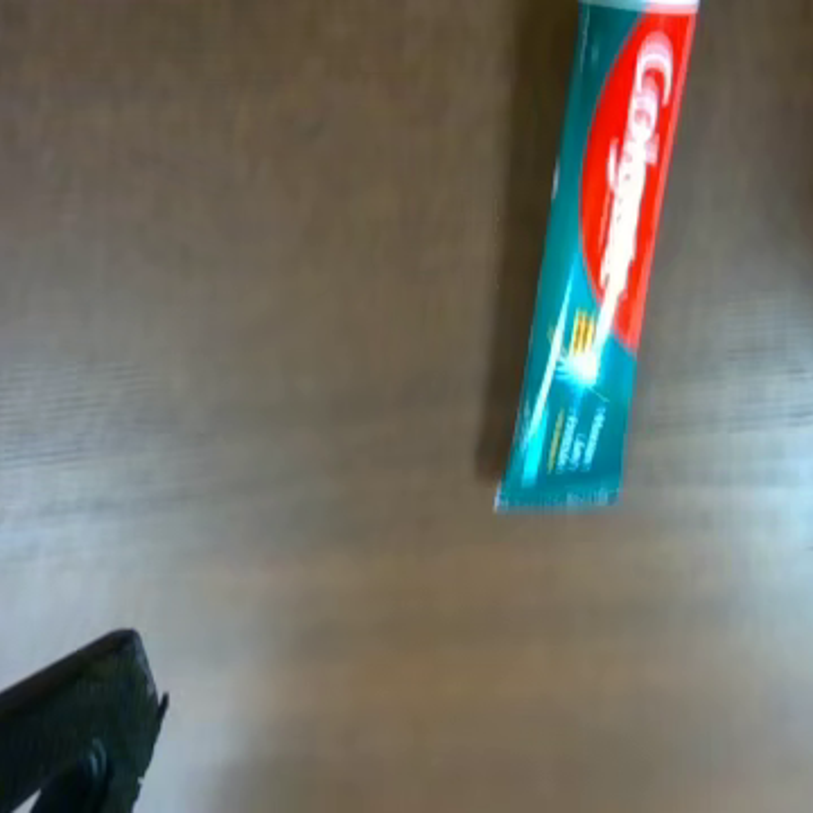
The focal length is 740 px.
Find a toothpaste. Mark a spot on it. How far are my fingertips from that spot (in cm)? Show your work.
Where the fingertips would meet: at (505, 667), depth ≈ 9.5 cm
Toothpaste: at (633, 41), depth ≈ 12.7 cm
Ahead = object depth − fingertip depth = 12.7 − 9.5 = 3.2 cm
Right of the fingertips ≈ 2.2 cm
Down from the fingertips ≈ -9.8 cm
Total distance = √(ahead² + right² + down²) = √(3.2² + 2.2² + (-9.8)²) = 10.5 cm
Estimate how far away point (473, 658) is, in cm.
24.0
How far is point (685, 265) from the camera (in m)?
0.173
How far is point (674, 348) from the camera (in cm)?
18.5
